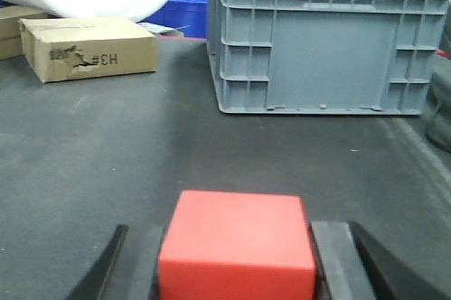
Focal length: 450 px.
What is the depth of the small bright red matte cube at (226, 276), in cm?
9.3
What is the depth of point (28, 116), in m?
0.788
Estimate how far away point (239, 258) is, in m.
0.095
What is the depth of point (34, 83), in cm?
93.8
